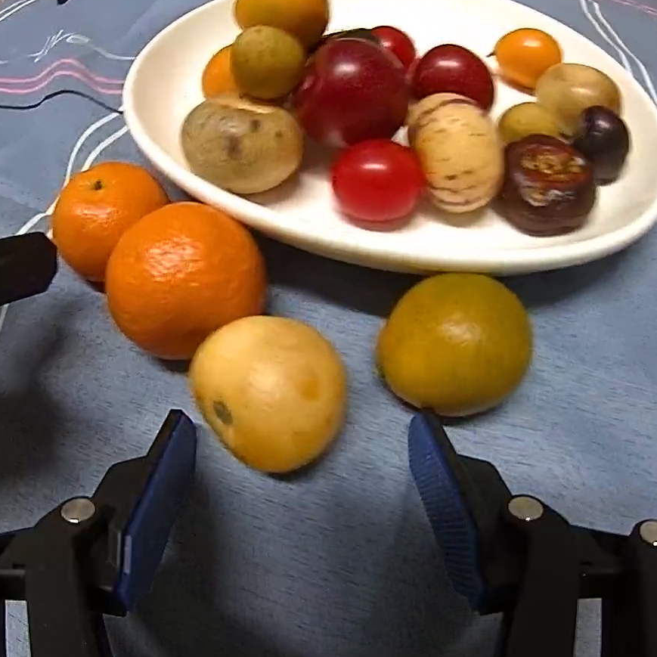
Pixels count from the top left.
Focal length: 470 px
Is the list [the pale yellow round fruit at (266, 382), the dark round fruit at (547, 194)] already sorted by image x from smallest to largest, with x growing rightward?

Yes

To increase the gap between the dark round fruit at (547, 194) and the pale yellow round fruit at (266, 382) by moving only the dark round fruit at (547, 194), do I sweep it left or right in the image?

Right

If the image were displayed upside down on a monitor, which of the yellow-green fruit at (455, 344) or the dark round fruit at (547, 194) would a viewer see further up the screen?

The yellow-green fruit

